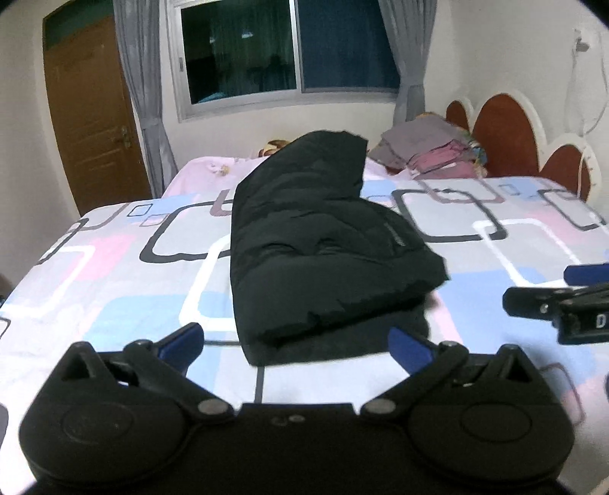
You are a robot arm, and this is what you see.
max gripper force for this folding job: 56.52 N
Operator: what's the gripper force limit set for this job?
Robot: 56.52 N
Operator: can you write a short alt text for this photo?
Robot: a dark puffy jacket lies folded on a patterned bedsheet in a bedroom, with gripper jaws in the foreground.
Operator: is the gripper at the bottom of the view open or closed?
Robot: it's open
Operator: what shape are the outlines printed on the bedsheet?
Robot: rounded squares and rectangles
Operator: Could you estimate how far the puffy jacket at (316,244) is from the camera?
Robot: 0.31 m.
